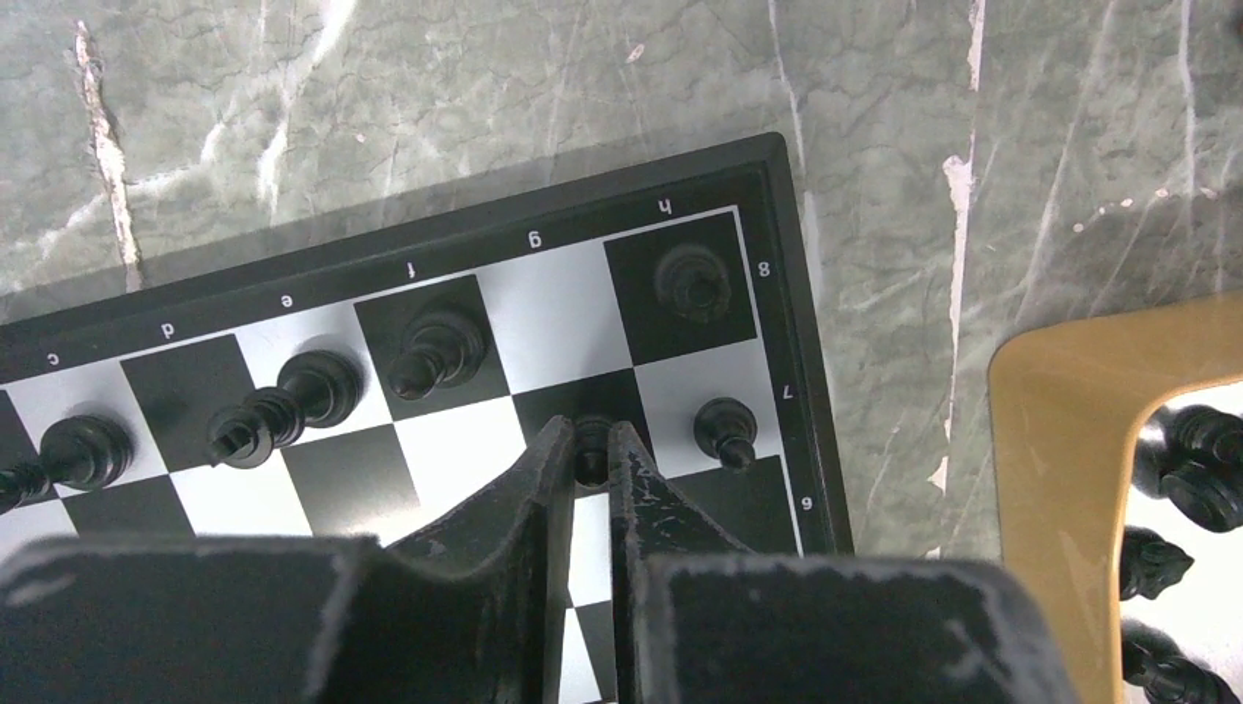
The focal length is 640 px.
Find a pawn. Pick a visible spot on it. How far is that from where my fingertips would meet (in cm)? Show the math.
Where the fingertips would meet: pixel (593, 430), depth ~ 14.9 cm
Pawn: pixel (723, 429), depth ~ 15.6 cm
Ahead = object depth - fingertip depth = 15.6 - 14.9 = 0.7 cm
Right of the fingertips ~ 3.2 cm
Down from the fingertips ~ 0.1 cm
Total distance = sqrt(ahead**2 + right**2 + down**2) = sqrt(0.7**2 + 3.2**2 + 0.1**2) = 3.3 cm
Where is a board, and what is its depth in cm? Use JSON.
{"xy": [541, 257], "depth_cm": 15.2}
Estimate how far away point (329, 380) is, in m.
0.151
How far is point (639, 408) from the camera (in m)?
0.161
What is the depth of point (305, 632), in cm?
3.2
